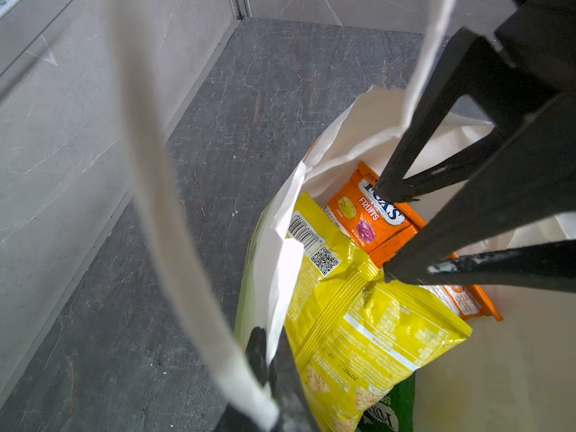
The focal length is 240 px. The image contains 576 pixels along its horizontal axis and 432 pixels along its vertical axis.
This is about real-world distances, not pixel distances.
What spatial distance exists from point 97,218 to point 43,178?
0.363 ft

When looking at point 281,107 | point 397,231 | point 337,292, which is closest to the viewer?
point 337,292

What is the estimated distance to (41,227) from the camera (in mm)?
345

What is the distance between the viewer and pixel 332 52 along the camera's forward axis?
1.681 ft

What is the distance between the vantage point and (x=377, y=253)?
0.630 feet

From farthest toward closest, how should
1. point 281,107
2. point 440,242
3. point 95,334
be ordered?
point 281,107 → point 95,334 → point 440,242

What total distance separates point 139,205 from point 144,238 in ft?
0.21

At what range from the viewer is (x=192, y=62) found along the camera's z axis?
0.52 meters

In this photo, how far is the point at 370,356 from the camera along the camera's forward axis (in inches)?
6.07

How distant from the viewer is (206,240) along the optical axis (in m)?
0.40

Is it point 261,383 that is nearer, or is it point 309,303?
point 261,383

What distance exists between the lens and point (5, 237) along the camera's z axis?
31.0 centimetres

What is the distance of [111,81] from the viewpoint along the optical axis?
0.38 meters

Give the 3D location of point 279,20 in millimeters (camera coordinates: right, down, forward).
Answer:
(-22, -448, 571)

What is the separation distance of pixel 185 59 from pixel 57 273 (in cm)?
46.5

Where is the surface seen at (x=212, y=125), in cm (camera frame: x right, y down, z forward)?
(-15.6, -17.6, 48.1)

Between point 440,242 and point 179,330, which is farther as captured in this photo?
point 179,330

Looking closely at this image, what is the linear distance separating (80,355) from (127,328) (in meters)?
0.08

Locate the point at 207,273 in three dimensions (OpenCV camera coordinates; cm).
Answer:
(-12.9, 8.5, 37.9)

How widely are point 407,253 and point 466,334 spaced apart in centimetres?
8.1

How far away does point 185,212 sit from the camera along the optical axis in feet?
1.38

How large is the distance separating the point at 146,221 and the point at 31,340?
0.806 feet

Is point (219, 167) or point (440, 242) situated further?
point (219, 167)
